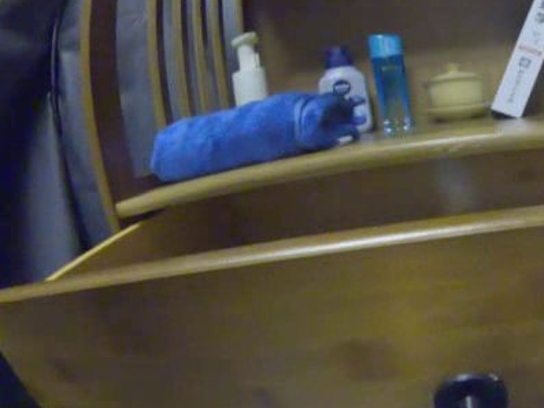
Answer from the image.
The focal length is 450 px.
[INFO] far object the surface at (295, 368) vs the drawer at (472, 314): The surface at (295, 368).
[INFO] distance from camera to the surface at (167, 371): 0.184 metres.
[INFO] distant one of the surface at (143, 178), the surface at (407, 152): The surface at (143, 178).
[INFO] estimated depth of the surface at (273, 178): 0.316 metres.
